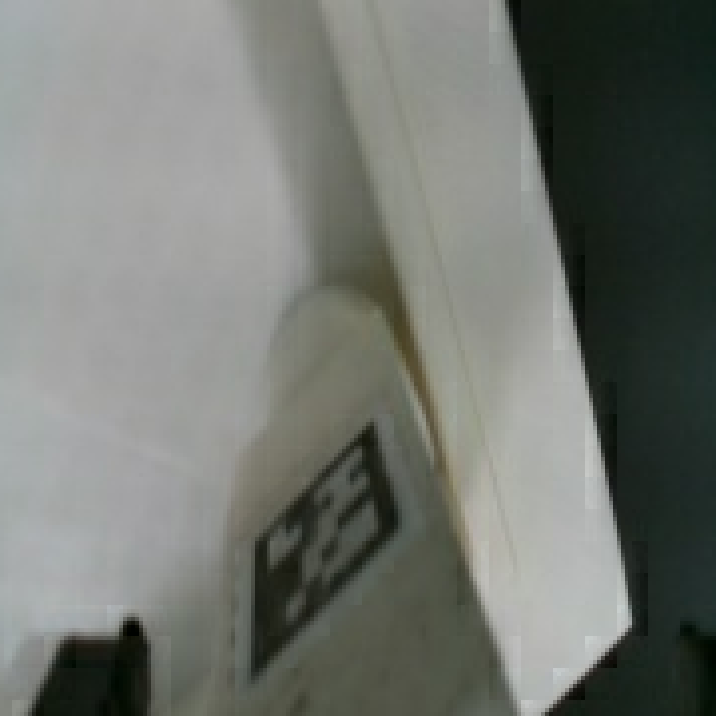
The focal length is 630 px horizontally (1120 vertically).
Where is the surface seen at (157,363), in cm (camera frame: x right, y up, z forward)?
(-4.2, -0.1, 13.2)

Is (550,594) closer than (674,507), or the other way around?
(550,594)

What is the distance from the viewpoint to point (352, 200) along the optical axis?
0.131 m

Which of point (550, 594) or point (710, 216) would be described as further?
point (710, 216)

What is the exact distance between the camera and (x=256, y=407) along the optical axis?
0.136m

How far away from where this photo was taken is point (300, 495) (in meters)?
0.092

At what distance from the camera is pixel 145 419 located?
0.439 ft

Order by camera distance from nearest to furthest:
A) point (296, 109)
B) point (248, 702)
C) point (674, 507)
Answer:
point (248, 702), point (296, 109), point (674, 507)

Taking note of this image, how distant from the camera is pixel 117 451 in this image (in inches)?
5.28

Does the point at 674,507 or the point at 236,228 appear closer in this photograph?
the point at 236,228

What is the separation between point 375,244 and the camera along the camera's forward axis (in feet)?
0.438

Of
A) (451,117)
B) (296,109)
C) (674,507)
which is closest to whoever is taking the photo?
(451,117)

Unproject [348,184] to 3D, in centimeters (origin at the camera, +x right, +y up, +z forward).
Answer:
(-0.2, 2.0, 13.1)

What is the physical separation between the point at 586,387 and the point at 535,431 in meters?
0.011

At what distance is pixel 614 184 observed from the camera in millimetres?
142

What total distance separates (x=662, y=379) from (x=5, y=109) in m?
0.147

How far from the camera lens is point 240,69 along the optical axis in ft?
0.406

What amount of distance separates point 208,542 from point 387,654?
0.087m

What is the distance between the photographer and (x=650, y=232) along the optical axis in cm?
14.5

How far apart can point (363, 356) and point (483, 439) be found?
0.025 meters

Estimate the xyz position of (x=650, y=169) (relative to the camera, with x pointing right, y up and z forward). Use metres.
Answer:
(0.067, 0.024, 0.142)

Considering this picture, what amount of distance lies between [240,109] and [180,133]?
0.039 feet

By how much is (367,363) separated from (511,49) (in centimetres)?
3.8
